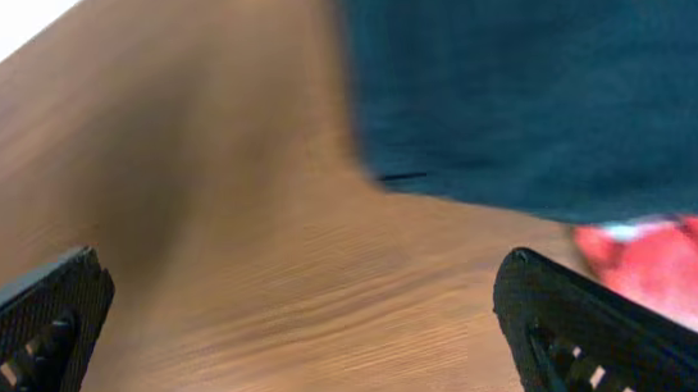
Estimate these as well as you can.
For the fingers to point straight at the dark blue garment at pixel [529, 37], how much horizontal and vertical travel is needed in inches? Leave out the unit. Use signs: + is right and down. [5.9, -1.3]
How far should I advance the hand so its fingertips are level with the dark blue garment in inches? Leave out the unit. 8.4
